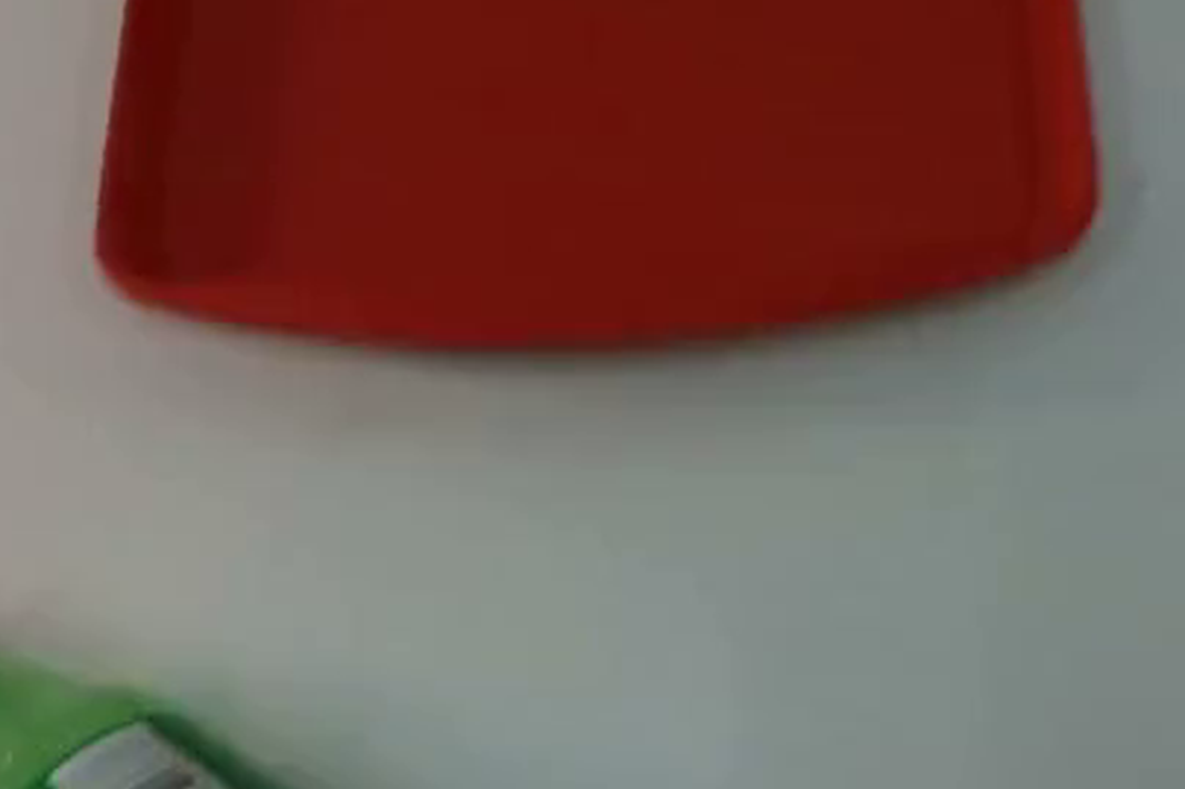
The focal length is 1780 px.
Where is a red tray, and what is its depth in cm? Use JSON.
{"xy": [423, 121], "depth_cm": 46.6}
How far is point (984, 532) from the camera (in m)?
0.42
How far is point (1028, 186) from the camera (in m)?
0.45
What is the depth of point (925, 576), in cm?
41.4
